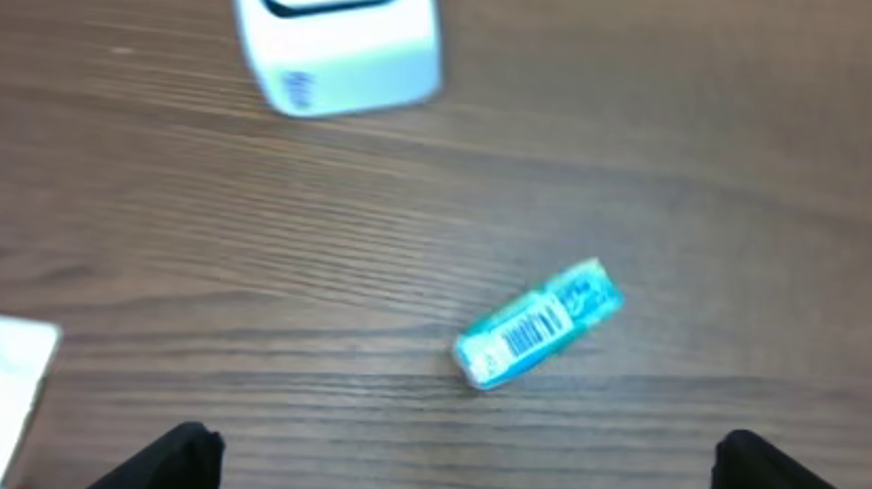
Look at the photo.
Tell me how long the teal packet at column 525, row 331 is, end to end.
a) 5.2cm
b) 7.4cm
b
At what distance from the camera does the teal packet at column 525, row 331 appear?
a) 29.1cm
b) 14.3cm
a
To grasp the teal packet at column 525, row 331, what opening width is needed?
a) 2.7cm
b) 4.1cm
a
